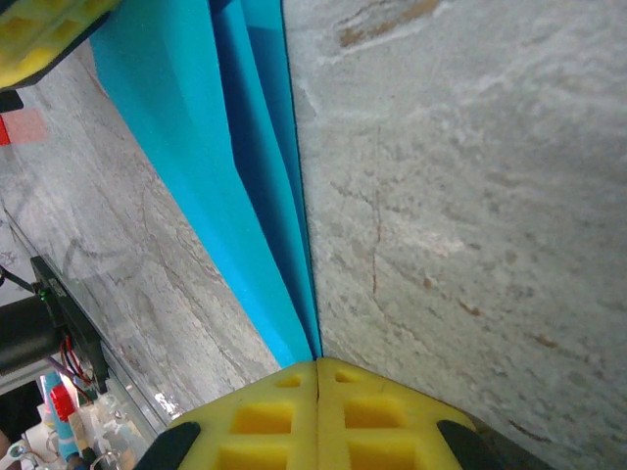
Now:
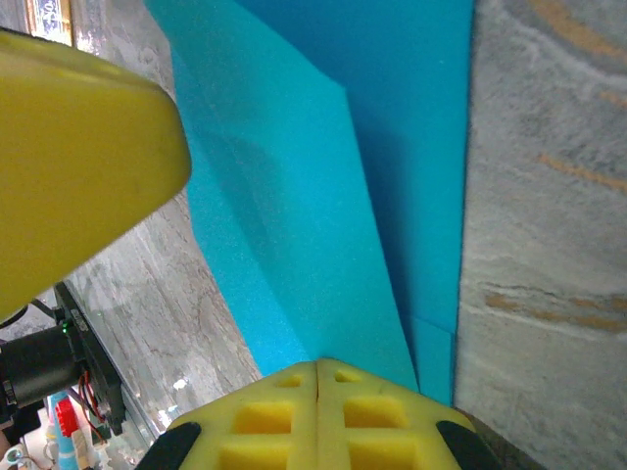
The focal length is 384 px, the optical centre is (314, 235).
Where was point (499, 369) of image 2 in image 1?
[360, 112]
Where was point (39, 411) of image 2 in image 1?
[39, 407]
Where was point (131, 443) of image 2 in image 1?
[116, 399]
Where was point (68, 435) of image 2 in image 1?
[65, 419]
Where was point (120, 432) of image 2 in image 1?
[104, 390]
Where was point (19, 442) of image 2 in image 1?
[20, 438]
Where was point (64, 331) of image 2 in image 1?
[42, 299]
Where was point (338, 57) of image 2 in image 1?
out of view
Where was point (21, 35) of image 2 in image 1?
out of view
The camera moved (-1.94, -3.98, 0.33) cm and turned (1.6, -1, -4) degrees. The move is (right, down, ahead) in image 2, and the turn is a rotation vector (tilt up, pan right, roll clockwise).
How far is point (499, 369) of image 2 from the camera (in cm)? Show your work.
Match in image 1: (360, 112)
Lens distortion: small
Without the rotation = (360, 112) rotated by (-1.6, 1, 4) degrees = (374, 127)
Disparity in y = 127 - 369 = -242 px
Pixels from centre = 127 - 235 = -108 px
Depth = (focal length * move down - pixels from centre * move ahead) / disparity = (384 * (-3.98) - (-108) * 0.33) / (-242) = (-1528.32 - (-35.64)) / (-242) = -1492.68 / (-242) = 6.2 cm
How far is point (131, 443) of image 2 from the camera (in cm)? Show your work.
Match in image 1: (116, 399)
Lens distortion: small
Without the rotation = (116, 399) rotated by (-1.6, 1, 4) degrees = (111, 396)
Disparity in y = 396 - 443 = -47 px
Pixels from centre = 396 - 235 = 161 px
Depth = (focal length * move down - pixels from centre * move ahead) / disparity = (384 * (-3.98) - 161 * 0.33) / (-47) = (-1528.32 - 53.13) / (-47) = -1581.45 / (-47) = 33.6 cm
